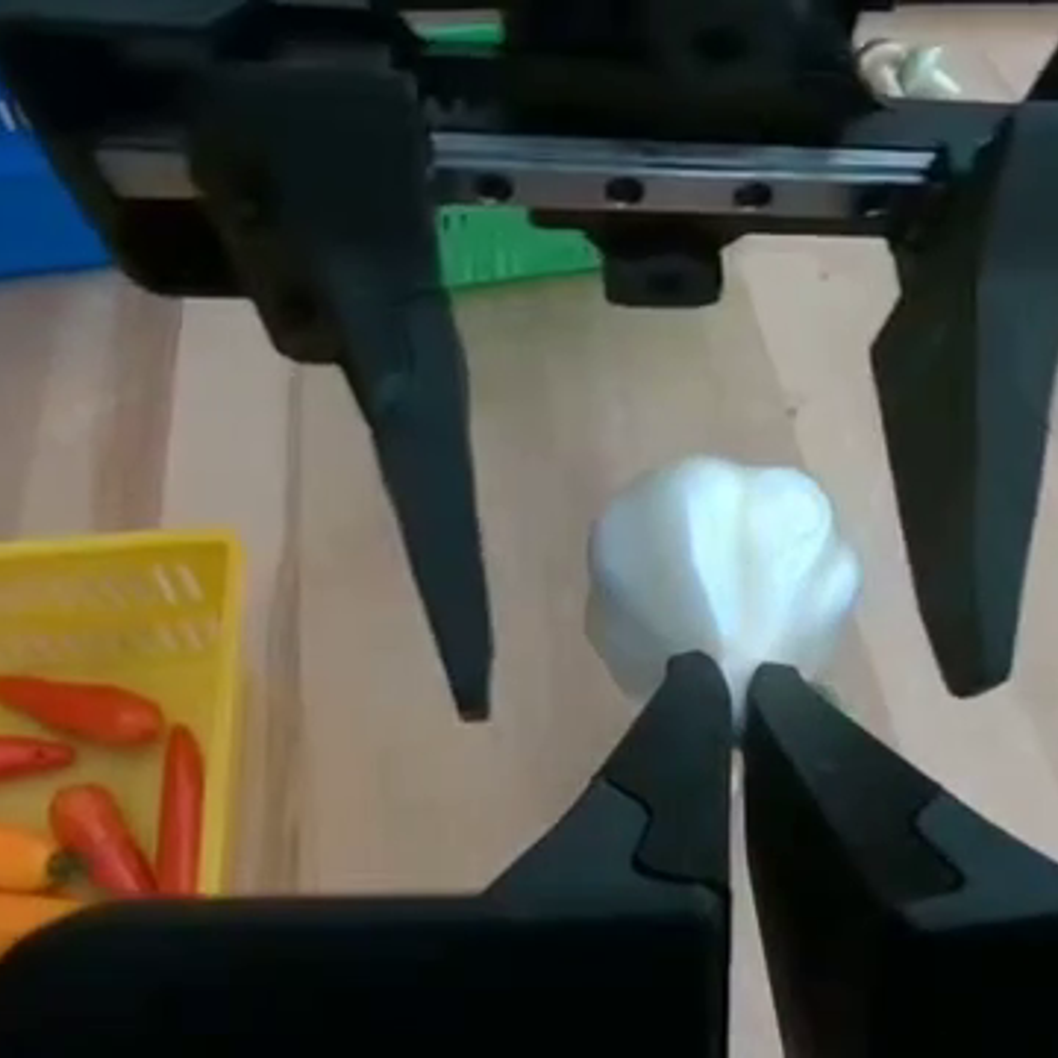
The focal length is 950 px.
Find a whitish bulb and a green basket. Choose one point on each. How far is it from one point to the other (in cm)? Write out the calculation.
Whitish bulb: at (721, 556), depth ≈ 11.7 cm
Green basket: at (498, 251), depth ≈ 38.4 cm
Difference in the image plane ≈ 13.7 cm
Depth difference = 38.4 - 11.7 = 26.7 cm
Distance = √(difference in the image plane² + depth difference²) = √(13.7² + 26.7²) = 30.0 cm
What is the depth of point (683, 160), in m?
0.142
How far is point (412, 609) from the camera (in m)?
0.319
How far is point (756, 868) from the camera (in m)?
0.094
